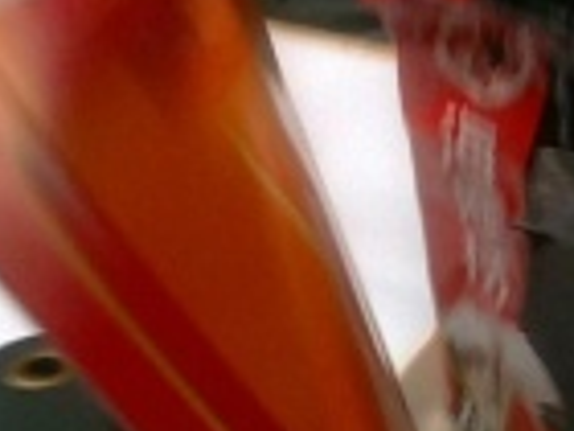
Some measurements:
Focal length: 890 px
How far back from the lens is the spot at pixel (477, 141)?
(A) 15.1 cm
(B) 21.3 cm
(B)
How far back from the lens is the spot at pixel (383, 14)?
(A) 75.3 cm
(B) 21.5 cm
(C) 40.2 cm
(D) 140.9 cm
(B)
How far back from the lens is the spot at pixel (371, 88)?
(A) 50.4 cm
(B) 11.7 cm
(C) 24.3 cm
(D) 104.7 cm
(A)
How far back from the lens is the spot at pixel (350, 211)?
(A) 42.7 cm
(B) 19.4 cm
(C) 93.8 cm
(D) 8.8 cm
(A)
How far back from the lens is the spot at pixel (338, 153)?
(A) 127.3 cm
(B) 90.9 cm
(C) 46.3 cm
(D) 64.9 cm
(C)
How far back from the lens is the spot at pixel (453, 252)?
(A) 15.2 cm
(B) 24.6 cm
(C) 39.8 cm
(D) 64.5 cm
(B)
